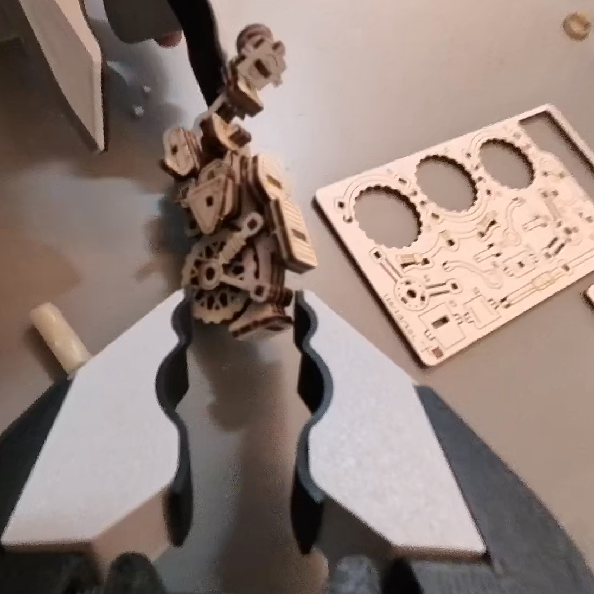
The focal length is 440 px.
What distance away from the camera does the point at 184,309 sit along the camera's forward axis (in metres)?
0.118

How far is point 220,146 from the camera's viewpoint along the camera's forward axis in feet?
0.513

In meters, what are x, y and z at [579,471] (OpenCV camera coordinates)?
(0.110, 0.071, 0.184)

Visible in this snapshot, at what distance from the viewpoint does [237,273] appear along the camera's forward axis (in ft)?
0.476

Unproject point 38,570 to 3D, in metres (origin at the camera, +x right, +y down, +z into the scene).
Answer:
(-0.036, 0.037, 0.053)

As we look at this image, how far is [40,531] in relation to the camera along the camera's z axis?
0.187 ft

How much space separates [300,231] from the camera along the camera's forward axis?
0.462 ft

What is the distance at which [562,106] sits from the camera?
285 millimetres

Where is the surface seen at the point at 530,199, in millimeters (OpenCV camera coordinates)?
(113, -47, 240)

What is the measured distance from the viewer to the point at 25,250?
0.152 metres

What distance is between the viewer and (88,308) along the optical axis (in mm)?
151

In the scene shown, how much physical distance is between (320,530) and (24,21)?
5.91 inches

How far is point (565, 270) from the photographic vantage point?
0.226 m
